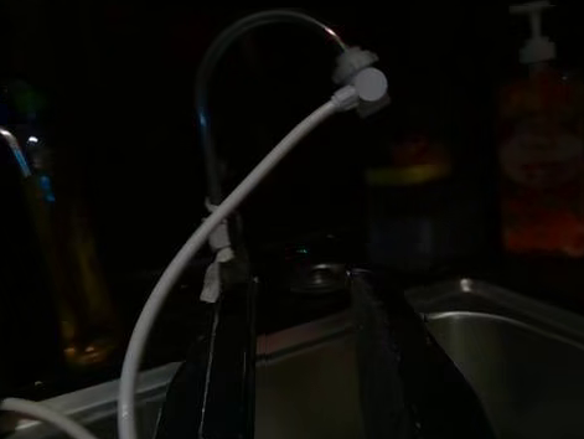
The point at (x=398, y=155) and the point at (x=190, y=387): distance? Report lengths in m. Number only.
0.551
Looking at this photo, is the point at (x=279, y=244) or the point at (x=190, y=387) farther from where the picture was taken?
point at (x=279, y=244)
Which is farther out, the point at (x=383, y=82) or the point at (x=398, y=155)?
point at (x=398, y=155)
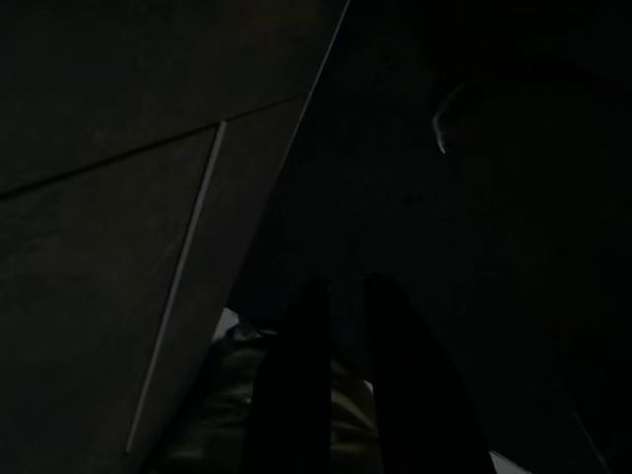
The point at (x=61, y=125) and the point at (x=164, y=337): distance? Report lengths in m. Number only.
0.290
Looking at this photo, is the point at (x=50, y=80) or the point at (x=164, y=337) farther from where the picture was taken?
point at (x=164, y=337)
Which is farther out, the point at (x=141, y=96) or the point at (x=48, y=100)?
point at (x=141, y=96)
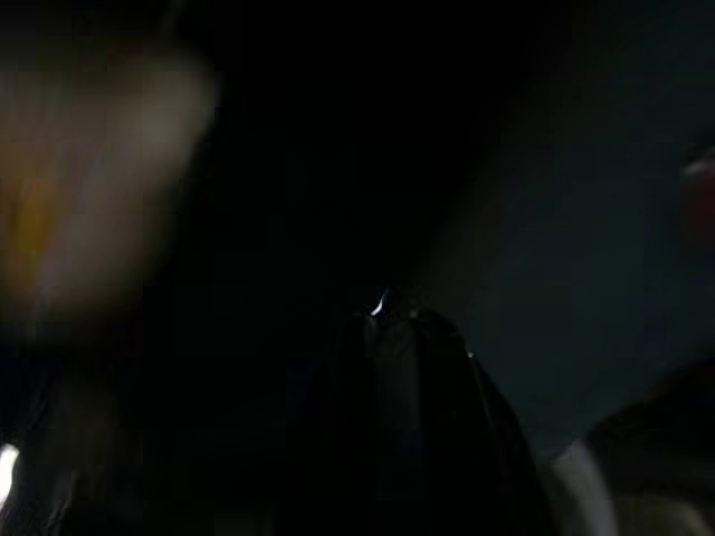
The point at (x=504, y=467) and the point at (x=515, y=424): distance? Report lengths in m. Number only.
0.011
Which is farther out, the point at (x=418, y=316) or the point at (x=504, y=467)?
point at (x=418, y=316)
